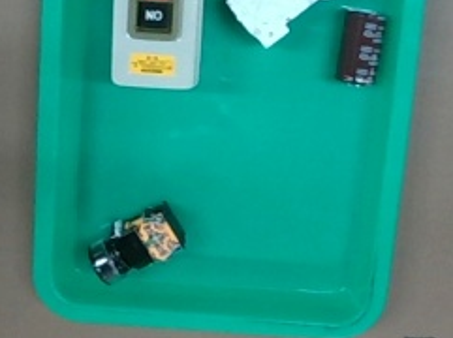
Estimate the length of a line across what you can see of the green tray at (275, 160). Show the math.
Physical size ≈ 26.0 cm
Opposite edges: (41, 90), (408, 117)
Size in pixels = √((408 − 41)² + (117 − 90)²) = 368 px
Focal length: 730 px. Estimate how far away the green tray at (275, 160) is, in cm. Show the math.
Depth = focal length × physical size / size in pixels = 730 × 26.0 / 368 = 51.6 cm
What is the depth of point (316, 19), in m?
0.53
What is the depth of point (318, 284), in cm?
57.0
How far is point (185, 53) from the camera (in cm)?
48.7
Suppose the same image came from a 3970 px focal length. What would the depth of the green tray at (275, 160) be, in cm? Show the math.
Depth = focal length × physical size / size in pixels = 3970 × 26.0 / 368 = 280.5 cm
